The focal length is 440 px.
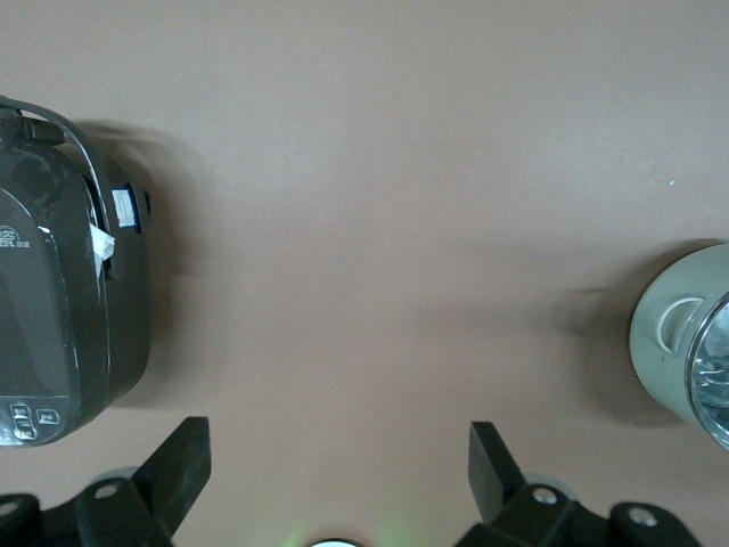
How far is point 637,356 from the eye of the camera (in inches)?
23.42

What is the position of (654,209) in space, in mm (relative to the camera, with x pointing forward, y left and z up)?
(594, -389, 94)

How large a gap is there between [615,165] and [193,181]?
1.884 ft

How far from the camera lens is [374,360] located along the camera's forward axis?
652 mm

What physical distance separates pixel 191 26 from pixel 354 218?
12.85 inches

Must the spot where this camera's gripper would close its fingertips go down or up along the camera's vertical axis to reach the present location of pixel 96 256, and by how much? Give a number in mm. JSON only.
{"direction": "up", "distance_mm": 85}

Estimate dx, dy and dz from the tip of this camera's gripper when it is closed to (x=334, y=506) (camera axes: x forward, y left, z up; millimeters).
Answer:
(538, 44, -303)

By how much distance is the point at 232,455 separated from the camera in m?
0.692

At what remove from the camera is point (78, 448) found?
69.9 cm

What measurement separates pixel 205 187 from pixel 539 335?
51.7 cm

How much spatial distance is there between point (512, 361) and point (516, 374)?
0.021 meters

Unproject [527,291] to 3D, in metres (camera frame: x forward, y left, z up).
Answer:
(0.623, -0.226, -0.018)

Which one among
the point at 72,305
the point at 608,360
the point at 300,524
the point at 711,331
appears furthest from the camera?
the point at 300,524

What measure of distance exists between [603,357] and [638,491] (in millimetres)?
232

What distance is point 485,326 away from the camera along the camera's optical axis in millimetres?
635

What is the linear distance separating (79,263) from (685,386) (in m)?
0.682

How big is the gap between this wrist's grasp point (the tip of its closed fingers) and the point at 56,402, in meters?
0.460

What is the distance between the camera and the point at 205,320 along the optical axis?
0.650 meters

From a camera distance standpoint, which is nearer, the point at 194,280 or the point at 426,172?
the point at 426,172

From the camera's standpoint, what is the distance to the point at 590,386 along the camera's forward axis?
647 millimetres

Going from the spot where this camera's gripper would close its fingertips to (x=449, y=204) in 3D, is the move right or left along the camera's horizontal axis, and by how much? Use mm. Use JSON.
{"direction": "right", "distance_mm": 121}

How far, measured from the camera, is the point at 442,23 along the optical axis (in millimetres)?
559

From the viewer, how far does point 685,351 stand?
1.622 ft

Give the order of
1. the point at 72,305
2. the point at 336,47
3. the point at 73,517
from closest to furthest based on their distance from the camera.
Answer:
the point at 73,517 < the point at 72,305 < the point at 336,47

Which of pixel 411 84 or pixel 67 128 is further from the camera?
pixel 411 84

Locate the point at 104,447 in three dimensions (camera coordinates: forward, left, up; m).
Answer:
(0.697, 0.420, -0.269)

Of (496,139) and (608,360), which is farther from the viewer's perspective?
(608,360)
